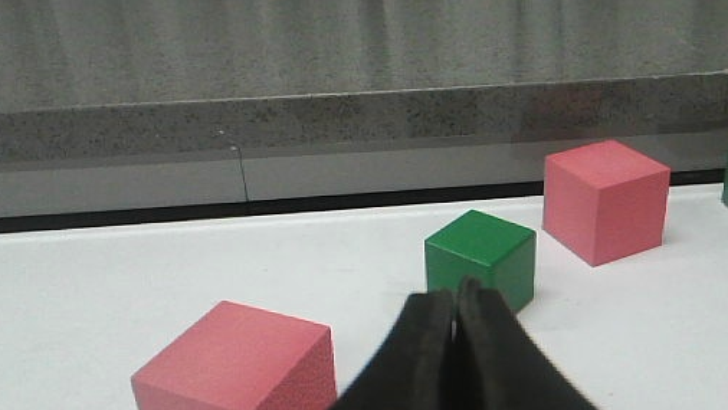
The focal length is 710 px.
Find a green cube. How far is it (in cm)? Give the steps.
Location: (485, 248)
Opposite edges: (424, 243), (533, 270)
Size in the image = sqrt((533 - 424)**2 + (270 - 243)**2) = 112 px
Real size ~ 6.7 cm
Depth = focal length * real size / size in the image = 710 * 6.7 / 112 = 42.5 cm
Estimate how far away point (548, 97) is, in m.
0.52
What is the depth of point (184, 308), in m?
0.44
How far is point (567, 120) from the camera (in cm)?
53.0
